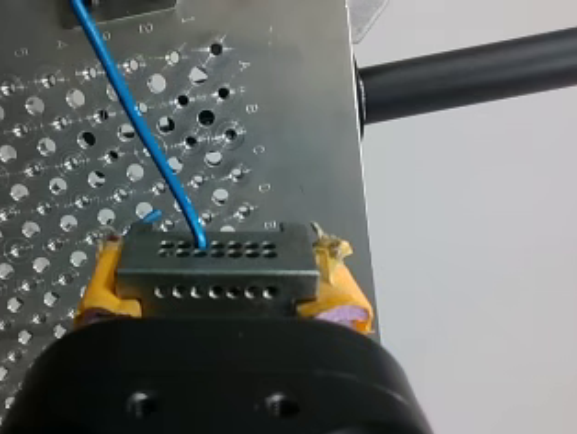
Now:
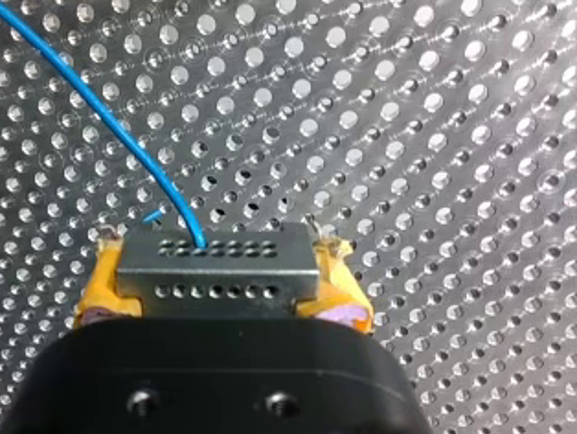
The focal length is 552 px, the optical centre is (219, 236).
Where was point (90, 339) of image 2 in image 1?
on the gripper
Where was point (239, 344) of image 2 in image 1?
on the gripper
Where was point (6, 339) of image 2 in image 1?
out of view
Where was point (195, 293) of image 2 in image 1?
moved
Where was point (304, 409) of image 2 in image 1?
on the gripper
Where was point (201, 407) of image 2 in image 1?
on the gripper
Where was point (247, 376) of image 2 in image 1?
on the gripper
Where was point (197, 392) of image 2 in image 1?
on the gripper
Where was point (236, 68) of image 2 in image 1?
out of view
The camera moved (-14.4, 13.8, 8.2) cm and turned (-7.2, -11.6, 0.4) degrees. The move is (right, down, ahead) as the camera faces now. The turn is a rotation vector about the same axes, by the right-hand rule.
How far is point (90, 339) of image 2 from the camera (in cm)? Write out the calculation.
In image 1: it moves with the camera, so can't triangulate
Depth ≈ 8.9 cm
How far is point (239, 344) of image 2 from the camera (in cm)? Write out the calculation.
In image 1: it moves with the camera, so can't triangulate
Depth ≈ 8.7 cm
